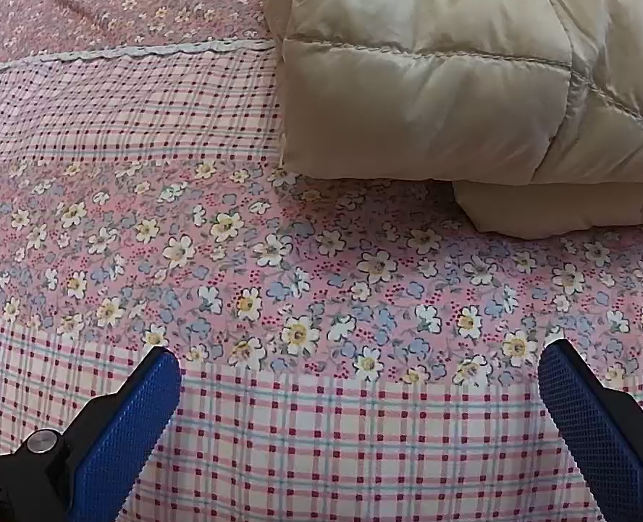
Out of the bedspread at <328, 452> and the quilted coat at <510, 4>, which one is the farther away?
The bedspread.
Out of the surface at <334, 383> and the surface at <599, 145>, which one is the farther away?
The surface at <334, 383>.
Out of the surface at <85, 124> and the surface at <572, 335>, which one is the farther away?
The surface at <85, 124>.
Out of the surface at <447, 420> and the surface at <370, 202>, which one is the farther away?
The surface at <370, 202>.
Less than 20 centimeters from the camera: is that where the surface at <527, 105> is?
Yep.
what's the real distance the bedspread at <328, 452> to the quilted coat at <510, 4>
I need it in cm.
13.0 centimeters.
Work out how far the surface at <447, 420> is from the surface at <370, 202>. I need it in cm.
8.1 centimeters.
